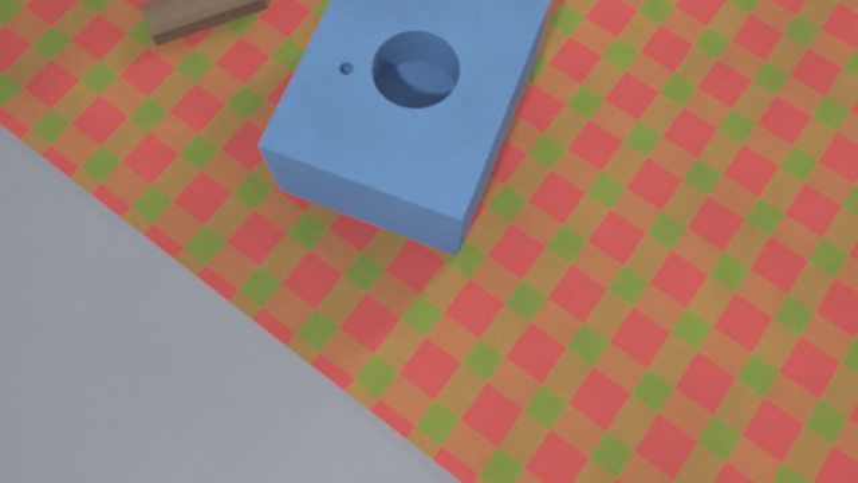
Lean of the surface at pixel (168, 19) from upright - 90°
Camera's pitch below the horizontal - 72°
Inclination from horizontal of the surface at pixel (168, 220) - 0°
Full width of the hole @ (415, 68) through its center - 40 millimetres
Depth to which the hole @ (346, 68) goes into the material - 4 millimetres
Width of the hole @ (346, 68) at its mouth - 6 millimetres
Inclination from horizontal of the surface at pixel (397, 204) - 90°
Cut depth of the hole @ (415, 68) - 26 millimetres
